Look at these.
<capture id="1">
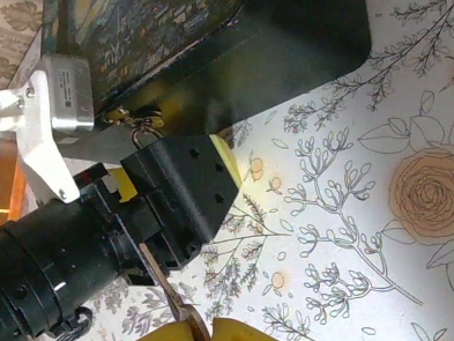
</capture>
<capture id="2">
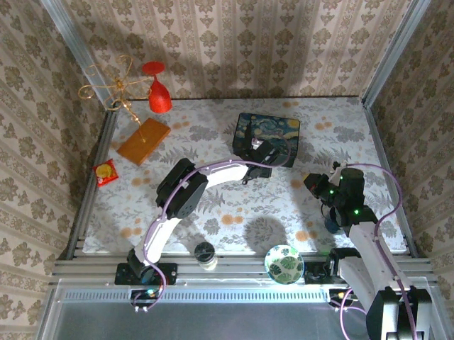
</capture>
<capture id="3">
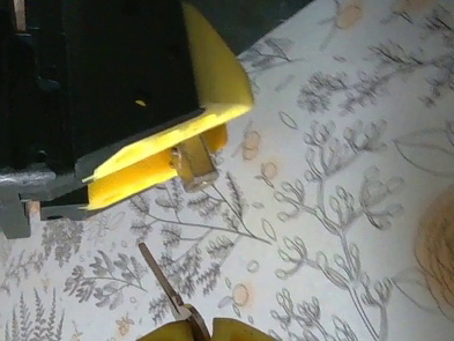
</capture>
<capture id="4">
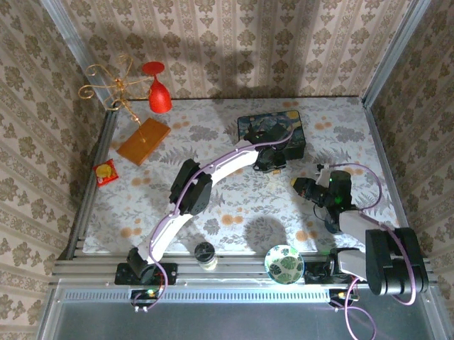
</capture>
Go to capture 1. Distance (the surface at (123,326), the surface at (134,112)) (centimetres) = 21
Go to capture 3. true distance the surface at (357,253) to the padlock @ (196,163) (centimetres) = 6
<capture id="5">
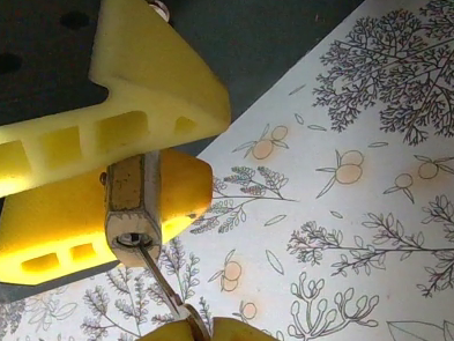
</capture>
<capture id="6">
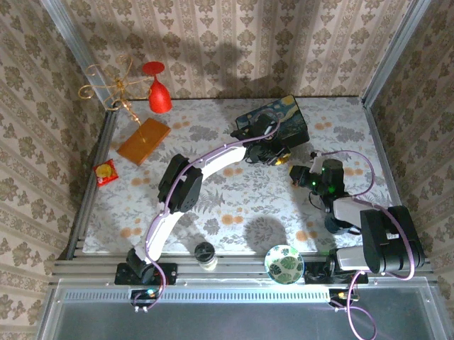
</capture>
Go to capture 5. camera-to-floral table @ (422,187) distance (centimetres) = 17
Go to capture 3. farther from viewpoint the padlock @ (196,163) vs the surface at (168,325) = padlock @ (196,163)
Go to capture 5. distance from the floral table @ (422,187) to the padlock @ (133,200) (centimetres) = 12
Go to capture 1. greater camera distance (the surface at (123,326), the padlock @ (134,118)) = surface at (123,326)
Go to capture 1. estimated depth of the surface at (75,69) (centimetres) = 23
